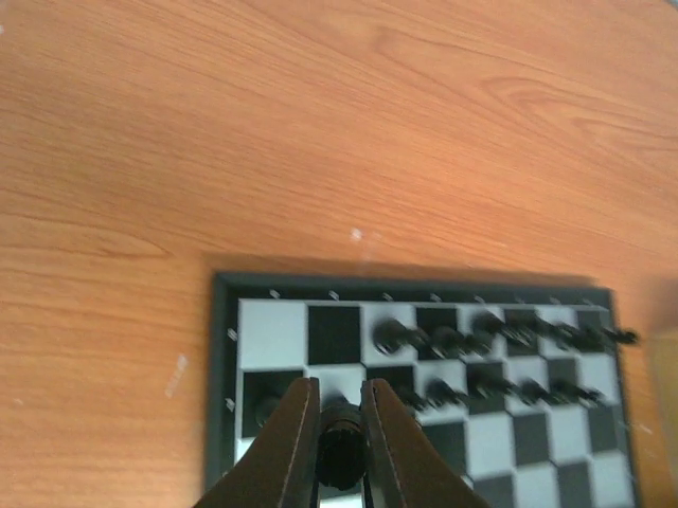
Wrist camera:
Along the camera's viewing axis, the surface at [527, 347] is 258 mm out.
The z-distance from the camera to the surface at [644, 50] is 408 mm.
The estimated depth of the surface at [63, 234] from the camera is 191 mm.
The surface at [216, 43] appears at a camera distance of 238 mm.
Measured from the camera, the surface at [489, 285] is 257 mm away.
